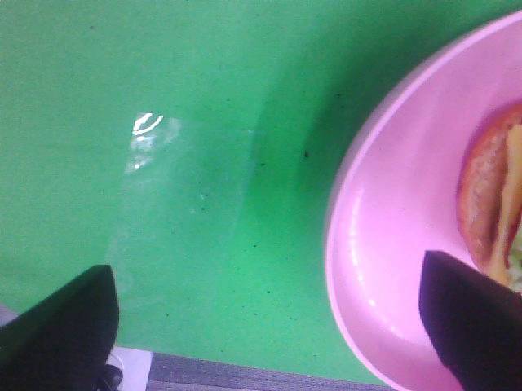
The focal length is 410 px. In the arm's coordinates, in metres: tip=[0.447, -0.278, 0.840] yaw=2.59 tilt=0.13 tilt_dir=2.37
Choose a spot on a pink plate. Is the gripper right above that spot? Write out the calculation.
Pink plate: at (383, 244)
Going straight down, the gripper lands at: (235, 176)
Error right in the picture ≈ 0.076 m
Error up in the picture ≈ -0.037 m
Picture right, in the arm's axes = (cos(yaw), sin(yaw)) = (cos(2.59), sin(2.59)) = (-0.852, 0.524)
Picture up, in the arm's axes = (-sin(yaw), cos(yaw)) = (-0.524, -0.852)
Move = error right × picture right + error up × picture up = 0.076 × (-0.852, 0.524) + (-0.037) × (-0.524, -0.852) = (-0.045, 0.071) m
Goal = tip + move = (0.447, -0.278) + (-0.045, 0.071) = (0.402, -0.207) m
Length of the move = √((-0.045)² + 0.071²) = 0.084 m
Lined up (within 0.02 m)? 0.084 ≥ 0.02, so no
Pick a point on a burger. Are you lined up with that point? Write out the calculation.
Burger: at (489, 196)
Going straight down, the gripper lands at: (235, 176)
Error right in the picture ≈ 0.120 m
Error up in the picture ≈ -0.007 m
Picture right, in the arm's axes = (cos(yaw), sin(yaw)) = (cos(2.59), sin(2.59)) = (-0.852, 0.524)
Picture up, in the arm's axes = (-sin(yaw), cos(yaw)) = (-0.524, -0.852)
Move = error right × picture right + error up × picture up = 0.120 × (-0.852, 0.524) + (-0.007) × (-0.524, -0.852) = (-0.099, 0.069) m
Goal = tip + move = (0.447, -0.278) + (-0.099, 0.069) = (0.348, -0.209) m
Length of the move = √((-0.099)² + 0.069²) = 0.121 m
Lined up (within 0.02 m)? 0.121 ≥ 0.02, so no
